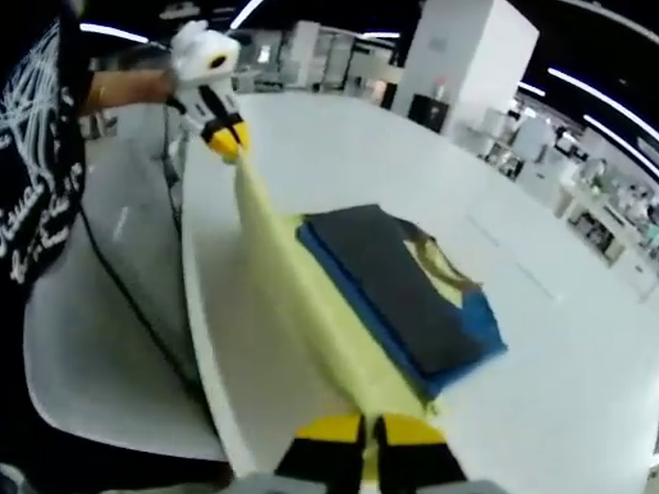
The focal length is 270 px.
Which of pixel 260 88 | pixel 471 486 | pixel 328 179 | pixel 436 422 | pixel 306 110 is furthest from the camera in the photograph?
pixel 260 88

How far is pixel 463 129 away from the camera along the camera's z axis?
2587 mm

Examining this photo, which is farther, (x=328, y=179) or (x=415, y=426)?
(x=328, y=179)

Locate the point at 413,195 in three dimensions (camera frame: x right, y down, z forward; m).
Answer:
(0.189, -0.122, 0.586)

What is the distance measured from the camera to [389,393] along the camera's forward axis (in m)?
0.226

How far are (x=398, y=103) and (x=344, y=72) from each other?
2882 mm

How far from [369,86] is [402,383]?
5838mm

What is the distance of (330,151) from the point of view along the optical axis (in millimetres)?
715

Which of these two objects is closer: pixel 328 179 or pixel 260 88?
pixel 328 179

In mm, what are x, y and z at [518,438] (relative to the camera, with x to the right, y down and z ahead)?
(203, 205, 182)

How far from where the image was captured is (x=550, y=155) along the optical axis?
64.70 inches

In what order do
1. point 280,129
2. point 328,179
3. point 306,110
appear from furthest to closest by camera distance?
point 306,110 → point 280,129 → point 328,179

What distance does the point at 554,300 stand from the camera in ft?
1.264

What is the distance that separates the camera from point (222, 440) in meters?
0.180

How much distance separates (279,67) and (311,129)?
5190mm

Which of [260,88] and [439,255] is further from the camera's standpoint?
[260,88]

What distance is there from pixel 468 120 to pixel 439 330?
3070 mm

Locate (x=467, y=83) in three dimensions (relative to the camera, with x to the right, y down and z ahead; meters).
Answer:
(1.367, -1.827, 2.226)

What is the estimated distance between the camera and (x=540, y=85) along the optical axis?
3672mm

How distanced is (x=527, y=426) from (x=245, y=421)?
12.25 inches

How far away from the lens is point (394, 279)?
0.342m

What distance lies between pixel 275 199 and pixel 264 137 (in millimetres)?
392

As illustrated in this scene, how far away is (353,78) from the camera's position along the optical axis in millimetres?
5046
